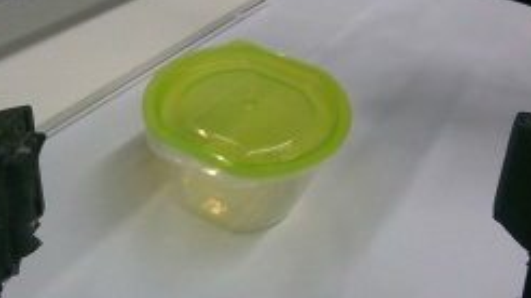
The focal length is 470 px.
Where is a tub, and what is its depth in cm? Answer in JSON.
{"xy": [249, 128], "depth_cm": 24.0}
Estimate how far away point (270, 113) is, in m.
0.249
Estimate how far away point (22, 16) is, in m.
0.390
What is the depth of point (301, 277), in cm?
23.3
